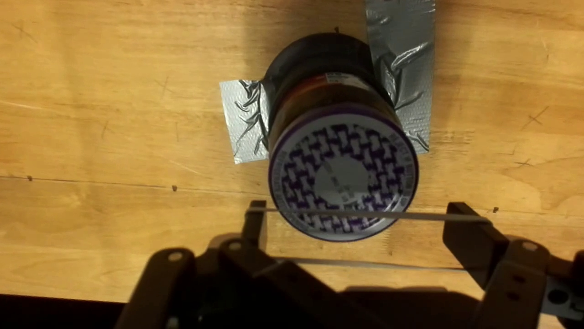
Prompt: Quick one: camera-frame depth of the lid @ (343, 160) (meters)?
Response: around 0.141 m

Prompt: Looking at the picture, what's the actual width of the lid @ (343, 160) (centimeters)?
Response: around 6.4 cm

